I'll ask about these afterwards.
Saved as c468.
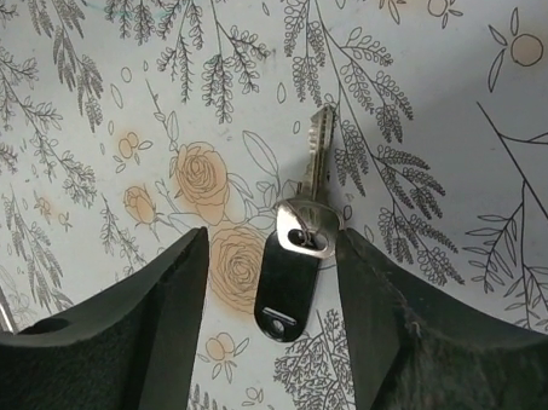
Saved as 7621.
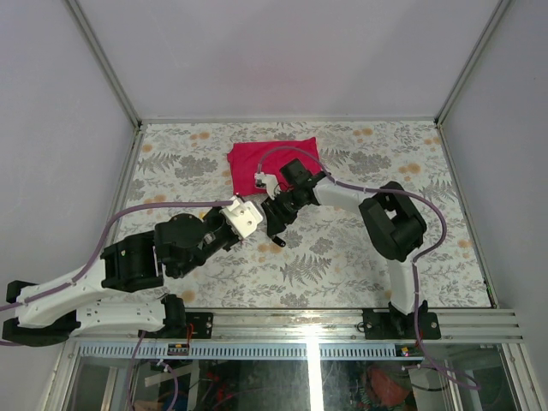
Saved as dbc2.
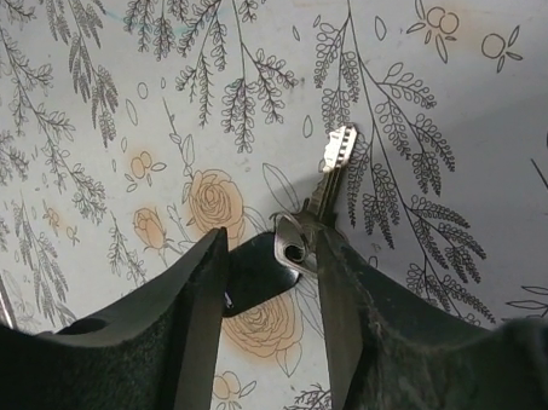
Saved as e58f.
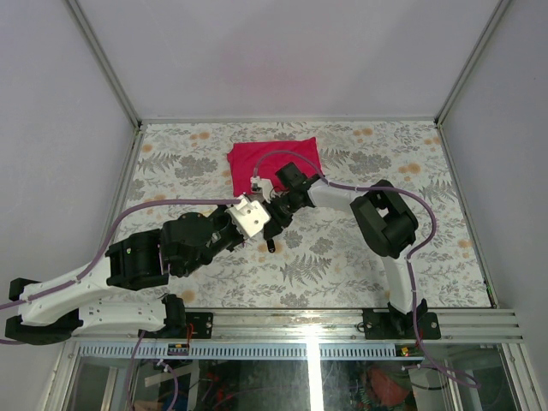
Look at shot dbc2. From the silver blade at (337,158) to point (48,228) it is 169 millimetres.
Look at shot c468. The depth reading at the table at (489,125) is 135 millimetres.
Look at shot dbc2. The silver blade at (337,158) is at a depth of 147 millimetres.
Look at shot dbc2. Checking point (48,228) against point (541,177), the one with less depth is point (541,177).
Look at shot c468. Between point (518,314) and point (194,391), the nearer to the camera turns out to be point (518,314).
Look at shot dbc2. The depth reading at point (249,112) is 161 millimetres.
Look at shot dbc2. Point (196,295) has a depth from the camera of 96 millimetres.
